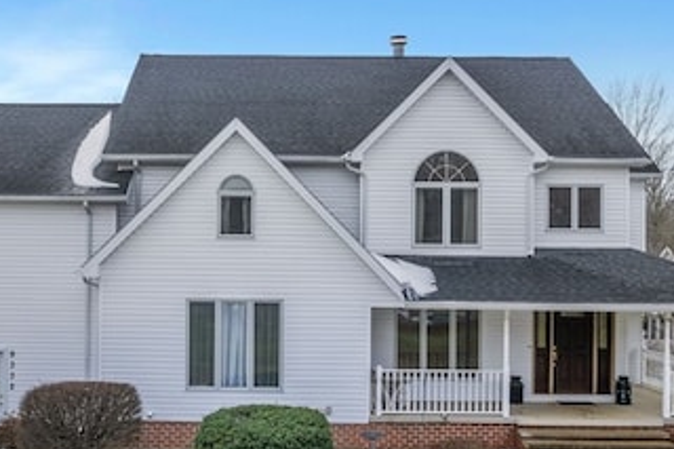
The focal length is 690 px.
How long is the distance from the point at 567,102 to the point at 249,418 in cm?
1249

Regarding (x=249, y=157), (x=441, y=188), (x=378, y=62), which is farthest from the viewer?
(x=378, y=62)

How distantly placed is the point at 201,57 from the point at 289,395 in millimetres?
10830

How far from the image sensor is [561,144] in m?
17.2

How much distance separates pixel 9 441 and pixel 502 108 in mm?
13462

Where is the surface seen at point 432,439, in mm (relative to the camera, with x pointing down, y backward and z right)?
(4322, -13881, 1884)

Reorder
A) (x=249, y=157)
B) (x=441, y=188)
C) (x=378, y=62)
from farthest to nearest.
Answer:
(x=378, y=62) > (x=441, y=188) > (x=249, y=157)

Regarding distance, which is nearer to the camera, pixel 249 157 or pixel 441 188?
pixel 249 157

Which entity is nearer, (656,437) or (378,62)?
(656,437)

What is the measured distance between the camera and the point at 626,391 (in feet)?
52.7

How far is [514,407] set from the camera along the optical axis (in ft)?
50.1

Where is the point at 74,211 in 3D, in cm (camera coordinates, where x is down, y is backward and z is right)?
(-28, -1451, -575)

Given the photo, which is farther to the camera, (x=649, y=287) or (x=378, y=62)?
(x=378, y=62)

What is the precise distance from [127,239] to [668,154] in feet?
133

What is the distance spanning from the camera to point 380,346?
51.3 feet

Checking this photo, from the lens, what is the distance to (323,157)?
16.2 metres

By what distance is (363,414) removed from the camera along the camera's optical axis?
13743mm

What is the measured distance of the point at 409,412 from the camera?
46.4 feet

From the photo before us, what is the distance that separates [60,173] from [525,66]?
13369 millimetres

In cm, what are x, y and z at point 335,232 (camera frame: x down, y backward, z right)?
(17, -1362, -6)

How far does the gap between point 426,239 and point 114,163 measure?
7463 millimetres

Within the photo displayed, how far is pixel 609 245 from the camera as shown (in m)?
17.1

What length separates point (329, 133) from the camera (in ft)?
55.4
